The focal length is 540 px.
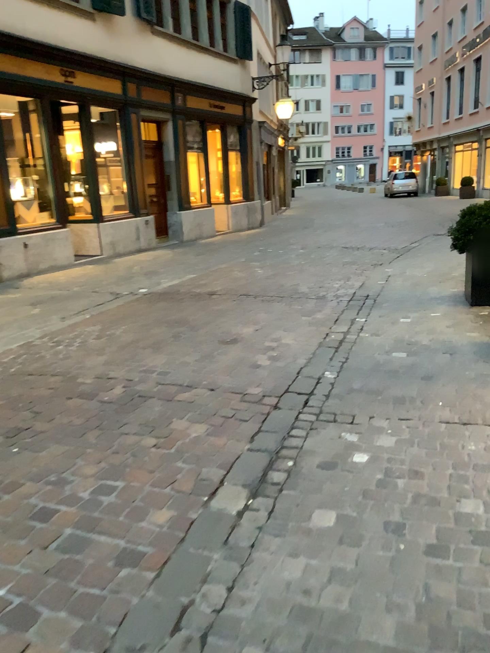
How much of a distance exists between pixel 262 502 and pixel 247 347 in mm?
2043

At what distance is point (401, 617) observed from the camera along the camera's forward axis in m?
1.63

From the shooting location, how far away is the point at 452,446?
8.50 feet

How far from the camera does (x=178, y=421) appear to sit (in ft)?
9.83

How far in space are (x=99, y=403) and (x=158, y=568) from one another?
59.6 inches

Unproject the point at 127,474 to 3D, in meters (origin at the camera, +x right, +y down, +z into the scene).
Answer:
(-0.53, 0.70, 2.46)

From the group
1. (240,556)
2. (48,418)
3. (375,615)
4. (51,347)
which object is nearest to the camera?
(375,615)

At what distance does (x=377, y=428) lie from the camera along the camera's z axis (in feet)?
9.33

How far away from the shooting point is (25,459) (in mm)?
2609

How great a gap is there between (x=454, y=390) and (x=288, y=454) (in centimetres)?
125

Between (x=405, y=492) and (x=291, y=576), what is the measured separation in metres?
0.68

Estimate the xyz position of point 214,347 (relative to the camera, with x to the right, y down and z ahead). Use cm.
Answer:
(-23, 21, 422)

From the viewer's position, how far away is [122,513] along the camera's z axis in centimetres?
218

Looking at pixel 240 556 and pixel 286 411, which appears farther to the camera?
pixel 286 411

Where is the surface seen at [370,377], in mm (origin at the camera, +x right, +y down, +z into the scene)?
(830, 383, 3576)

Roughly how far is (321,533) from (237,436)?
2.90ft

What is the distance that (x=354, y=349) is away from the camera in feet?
13.6

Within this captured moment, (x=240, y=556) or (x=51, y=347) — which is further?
(x=51, y=347)

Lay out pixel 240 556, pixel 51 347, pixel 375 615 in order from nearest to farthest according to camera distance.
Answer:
1. pixel 375 615
2. pixel 240 556
3. pixel 51 347

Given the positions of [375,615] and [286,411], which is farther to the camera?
[286,411]

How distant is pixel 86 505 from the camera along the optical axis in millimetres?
2236

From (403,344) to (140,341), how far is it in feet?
6.83

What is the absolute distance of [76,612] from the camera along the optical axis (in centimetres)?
169
